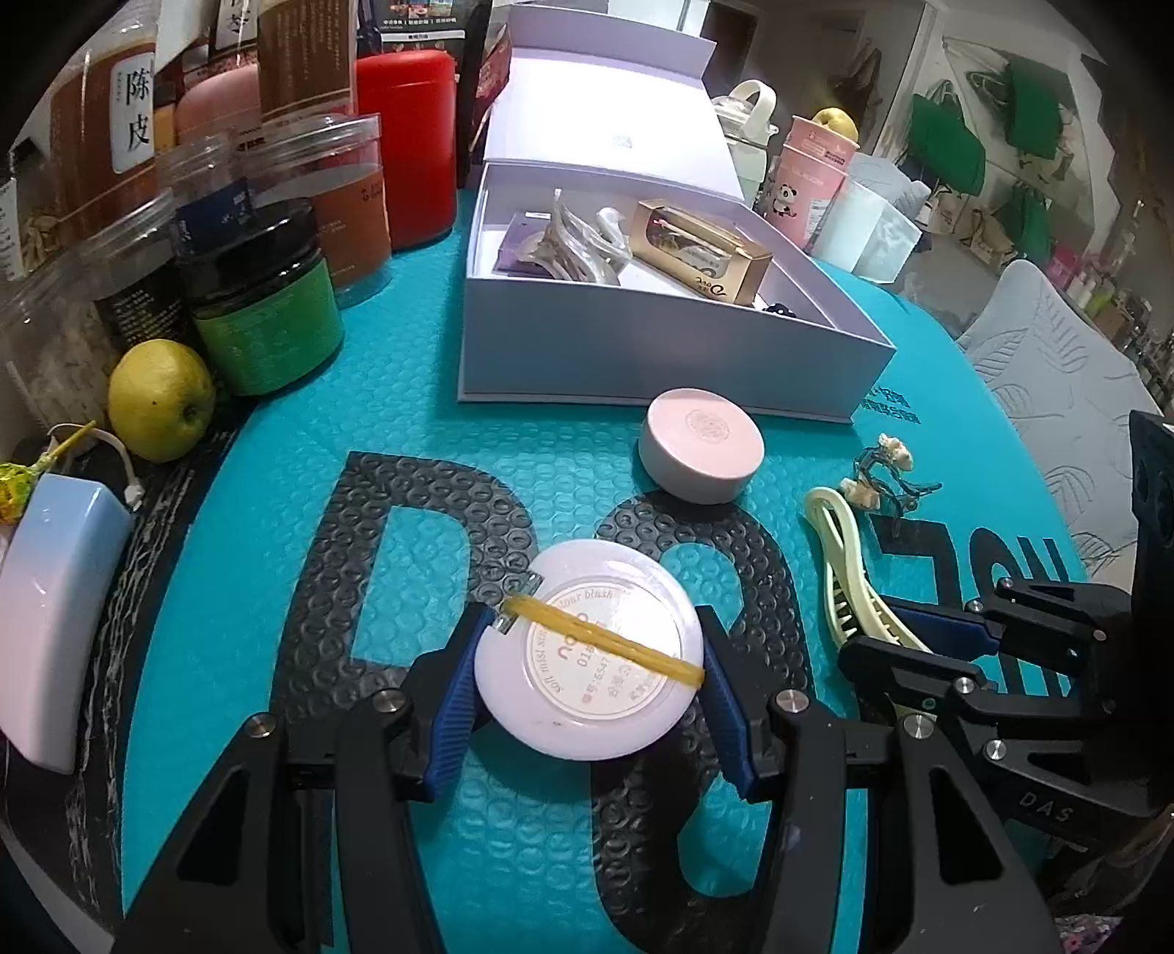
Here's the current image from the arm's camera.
**Determine whether the red canister or the round pink-topped jar is closer to the camera.**
The round pink-topped jar

**0.09 metres wide hole, the round pink-topped jar pass or not
(yes/no)**
Yes

**What depth does the camera see the pink panda tumbler at? Roughly is fine.**
0.38 metres

**Can you tell me which is farther away, the flat round white compact or the open white box?**
The open white box

